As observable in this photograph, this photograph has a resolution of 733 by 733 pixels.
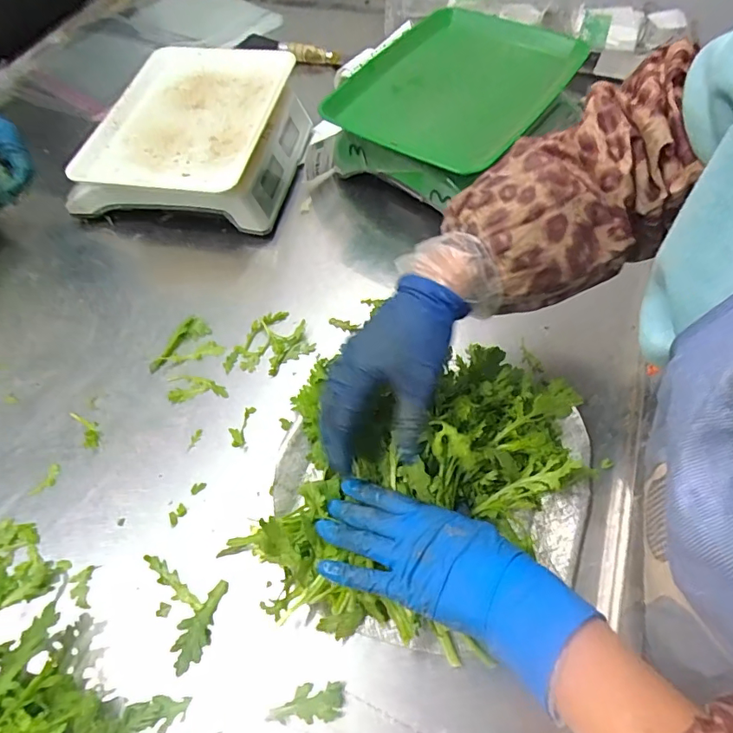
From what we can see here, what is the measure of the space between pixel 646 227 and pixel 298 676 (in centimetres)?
42.1

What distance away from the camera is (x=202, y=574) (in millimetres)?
410

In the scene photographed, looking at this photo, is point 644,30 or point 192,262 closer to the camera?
point 192,262

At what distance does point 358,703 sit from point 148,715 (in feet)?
0.50

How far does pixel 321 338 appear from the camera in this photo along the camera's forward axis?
530 millimetres

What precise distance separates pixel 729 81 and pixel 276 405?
414mm

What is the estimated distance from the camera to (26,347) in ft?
1.78

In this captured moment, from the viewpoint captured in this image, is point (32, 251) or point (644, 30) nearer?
point (32, 251)

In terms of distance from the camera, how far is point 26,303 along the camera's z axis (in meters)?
0.57

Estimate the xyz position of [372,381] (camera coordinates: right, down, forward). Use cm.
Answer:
(0.4, 1.0, 32.2)

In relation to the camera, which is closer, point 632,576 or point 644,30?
point 632,576

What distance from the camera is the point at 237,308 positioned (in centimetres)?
55.4

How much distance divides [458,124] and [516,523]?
1.497ft

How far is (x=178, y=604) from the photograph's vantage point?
15.72 inches

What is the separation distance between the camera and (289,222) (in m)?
0.62

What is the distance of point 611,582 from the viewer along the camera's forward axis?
38.5 centimetres

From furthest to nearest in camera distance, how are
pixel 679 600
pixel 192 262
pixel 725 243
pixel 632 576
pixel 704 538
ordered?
pixel 192 262 > pixel 632 576 > pixel 679 600 > pixel 725 243 > pixel 704 538

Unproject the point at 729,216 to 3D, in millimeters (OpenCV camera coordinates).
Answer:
(188, -78, 252)

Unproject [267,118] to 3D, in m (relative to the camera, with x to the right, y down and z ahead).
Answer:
(-0.122, -0.305, 0.598)

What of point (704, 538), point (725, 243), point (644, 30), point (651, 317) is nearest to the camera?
point (704, 538)

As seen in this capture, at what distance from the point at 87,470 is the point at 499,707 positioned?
40.9cm

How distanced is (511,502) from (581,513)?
65mm

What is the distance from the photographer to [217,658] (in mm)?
381
